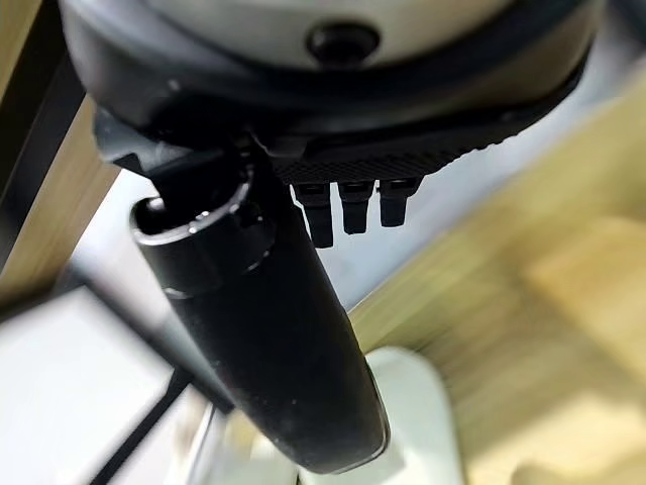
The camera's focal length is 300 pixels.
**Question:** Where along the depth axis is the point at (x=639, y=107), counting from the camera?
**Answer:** About 19.1 centimetres.

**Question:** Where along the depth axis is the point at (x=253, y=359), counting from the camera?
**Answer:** About 6.6 centimetres.

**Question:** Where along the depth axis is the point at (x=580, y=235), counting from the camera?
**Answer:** About 21.9 centimetres.

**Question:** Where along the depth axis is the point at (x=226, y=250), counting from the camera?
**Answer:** About 5.4 centimetres.

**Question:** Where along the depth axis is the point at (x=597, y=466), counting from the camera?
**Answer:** About 13.3 centimetres.

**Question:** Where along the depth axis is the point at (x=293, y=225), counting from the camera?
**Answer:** About 6.2 centimetres.

